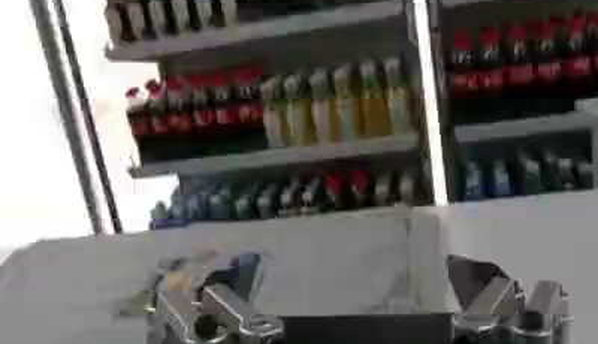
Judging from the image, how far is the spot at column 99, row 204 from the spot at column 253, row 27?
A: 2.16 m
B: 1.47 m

B

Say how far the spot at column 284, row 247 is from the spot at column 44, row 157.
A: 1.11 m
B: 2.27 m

B

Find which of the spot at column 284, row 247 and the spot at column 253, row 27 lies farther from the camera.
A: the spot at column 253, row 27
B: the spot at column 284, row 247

A

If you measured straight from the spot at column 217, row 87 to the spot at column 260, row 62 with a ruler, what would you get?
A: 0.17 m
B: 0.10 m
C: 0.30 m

C

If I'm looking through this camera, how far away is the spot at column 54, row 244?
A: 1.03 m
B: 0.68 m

B

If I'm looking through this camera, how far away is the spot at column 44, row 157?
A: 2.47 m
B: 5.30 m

A

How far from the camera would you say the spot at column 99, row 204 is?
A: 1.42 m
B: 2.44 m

B

